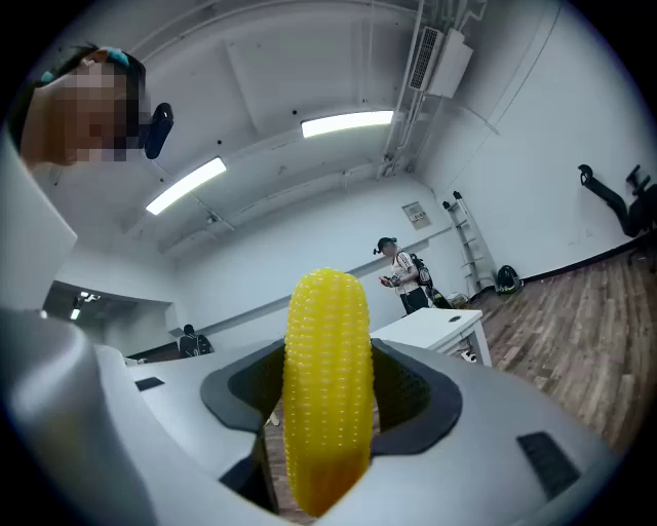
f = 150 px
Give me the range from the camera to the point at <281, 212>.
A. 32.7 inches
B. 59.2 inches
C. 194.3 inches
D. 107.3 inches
D. 107.3 inches
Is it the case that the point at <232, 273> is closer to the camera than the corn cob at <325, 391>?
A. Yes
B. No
B. No
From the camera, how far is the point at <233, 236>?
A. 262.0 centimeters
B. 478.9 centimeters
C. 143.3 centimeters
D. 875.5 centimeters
A. 262.0 centimeters
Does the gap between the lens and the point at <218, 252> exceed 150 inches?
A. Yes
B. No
B. No
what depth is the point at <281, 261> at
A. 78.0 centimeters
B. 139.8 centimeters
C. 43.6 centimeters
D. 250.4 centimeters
D. 250.4 centimeters
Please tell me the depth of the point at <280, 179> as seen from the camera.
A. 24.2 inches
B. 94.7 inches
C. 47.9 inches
B. 94.7 inches
